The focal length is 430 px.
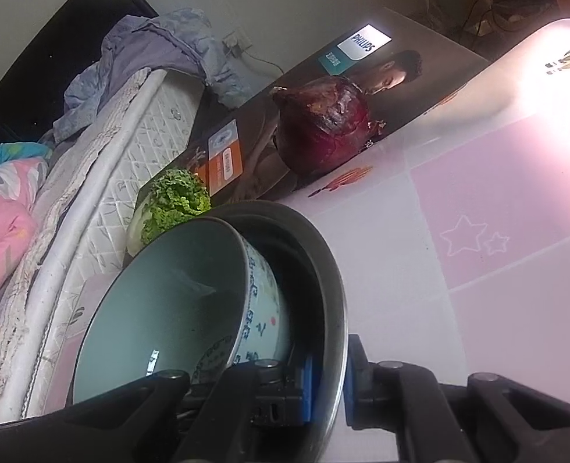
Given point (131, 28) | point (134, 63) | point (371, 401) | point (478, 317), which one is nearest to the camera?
point (371, 401)

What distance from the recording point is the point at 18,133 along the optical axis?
5.569 ft

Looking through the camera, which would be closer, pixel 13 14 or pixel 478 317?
pixel 478 317

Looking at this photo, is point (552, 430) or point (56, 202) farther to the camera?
point (56, 202)

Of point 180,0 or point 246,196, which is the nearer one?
point 246,196

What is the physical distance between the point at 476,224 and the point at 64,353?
46.8 centimetres

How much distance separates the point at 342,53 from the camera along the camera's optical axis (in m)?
0.606

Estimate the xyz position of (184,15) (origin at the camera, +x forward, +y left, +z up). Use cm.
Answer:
(130.2, 34.8, 71.7)

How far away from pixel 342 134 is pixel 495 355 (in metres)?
0.254

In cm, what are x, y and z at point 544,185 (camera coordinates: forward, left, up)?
(20.7, -14.1, 2.6)

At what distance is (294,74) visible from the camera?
66.2 centimetres

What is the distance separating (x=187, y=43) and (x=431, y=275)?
126.6 cm

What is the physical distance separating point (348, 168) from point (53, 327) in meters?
0.520

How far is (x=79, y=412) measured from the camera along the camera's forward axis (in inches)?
2.81

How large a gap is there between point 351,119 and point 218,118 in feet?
4.015

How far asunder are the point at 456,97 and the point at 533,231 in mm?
184

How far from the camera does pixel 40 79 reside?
60.62 inches

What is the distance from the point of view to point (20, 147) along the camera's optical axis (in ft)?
3.809

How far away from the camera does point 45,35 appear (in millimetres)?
1434

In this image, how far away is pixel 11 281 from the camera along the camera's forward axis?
65.9 cm

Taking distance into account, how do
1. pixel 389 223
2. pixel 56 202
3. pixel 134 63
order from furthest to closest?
pixel 134 63 → pixel 56 202 → pixel 389 223

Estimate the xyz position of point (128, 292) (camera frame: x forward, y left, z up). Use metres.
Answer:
(0.208, 0.079, -0.030)

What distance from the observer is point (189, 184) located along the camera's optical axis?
49.3cm
